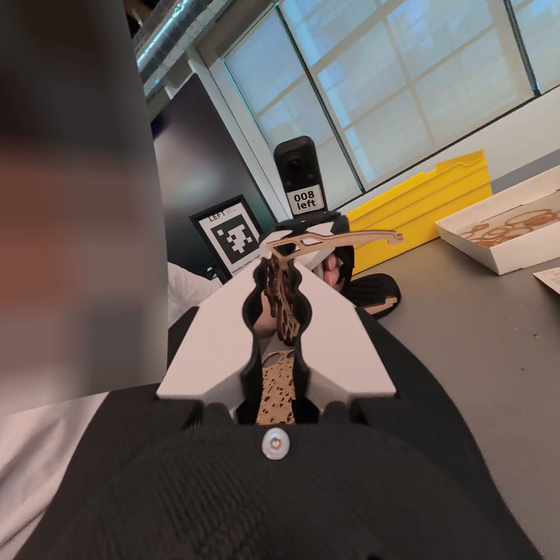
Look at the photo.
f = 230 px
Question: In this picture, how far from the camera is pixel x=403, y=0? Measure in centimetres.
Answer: It's about 209 centimetres away.

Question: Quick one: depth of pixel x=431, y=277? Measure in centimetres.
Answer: It's roughly 31 centimetres from the lens.

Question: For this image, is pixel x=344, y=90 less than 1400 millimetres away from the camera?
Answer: No

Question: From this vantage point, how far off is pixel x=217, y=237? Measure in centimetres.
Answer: About 87 centimetres.

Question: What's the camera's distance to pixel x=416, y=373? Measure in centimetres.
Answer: I'd say 7 centimetres.

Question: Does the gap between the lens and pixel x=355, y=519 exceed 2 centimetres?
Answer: Yes

